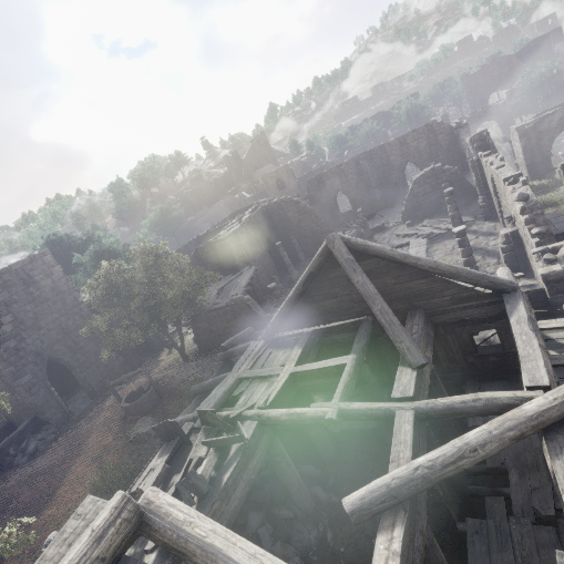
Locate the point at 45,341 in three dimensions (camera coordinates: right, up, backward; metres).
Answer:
(-14.29, -3.62, -20.35)

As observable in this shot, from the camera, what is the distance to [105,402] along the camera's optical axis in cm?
1976

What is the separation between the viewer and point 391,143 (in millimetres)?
40434

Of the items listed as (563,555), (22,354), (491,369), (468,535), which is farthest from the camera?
(22,354)

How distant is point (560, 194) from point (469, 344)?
24307 millimetres

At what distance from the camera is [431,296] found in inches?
447

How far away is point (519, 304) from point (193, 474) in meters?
9.15

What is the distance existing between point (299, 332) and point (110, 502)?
1025 centimetres

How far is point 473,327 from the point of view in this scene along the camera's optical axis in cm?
1138

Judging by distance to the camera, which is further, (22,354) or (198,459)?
(22,354)

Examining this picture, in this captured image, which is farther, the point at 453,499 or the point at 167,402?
the point at 167,402

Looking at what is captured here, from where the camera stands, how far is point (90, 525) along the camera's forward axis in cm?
372

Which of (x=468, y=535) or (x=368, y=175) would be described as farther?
(x=368, y=175)

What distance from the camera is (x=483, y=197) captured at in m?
26.5

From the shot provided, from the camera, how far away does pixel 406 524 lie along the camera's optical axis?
19.1ft

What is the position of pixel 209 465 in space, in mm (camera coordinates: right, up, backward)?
(-1678, -4236, -8073)

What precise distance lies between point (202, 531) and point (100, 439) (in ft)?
51.3

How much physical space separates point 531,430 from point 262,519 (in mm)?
7839

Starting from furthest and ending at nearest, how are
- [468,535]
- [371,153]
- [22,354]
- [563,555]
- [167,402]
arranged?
1. [371,153]
2. [22,354]
3. [167,402]
4. [468,535]
5. [563,555]

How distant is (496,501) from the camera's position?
8.57 meters

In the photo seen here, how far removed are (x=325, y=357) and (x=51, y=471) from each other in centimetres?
1302

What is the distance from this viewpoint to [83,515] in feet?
13.4

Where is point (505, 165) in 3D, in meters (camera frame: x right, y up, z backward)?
(12.43, 6.51, -20.91)
